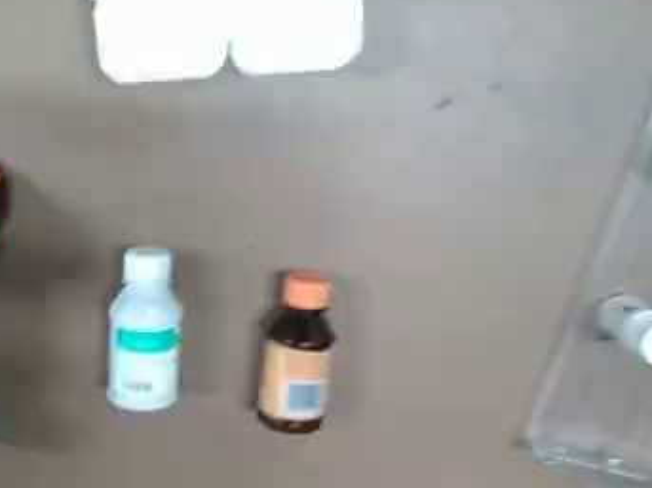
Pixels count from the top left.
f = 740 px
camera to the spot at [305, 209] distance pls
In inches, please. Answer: 18.5
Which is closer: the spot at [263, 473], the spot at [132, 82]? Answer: spot at [132, 82]
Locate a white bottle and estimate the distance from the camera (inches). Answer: [143, 354], 17.3 inches
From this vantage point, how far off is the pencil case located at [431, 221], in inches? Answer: Not found.
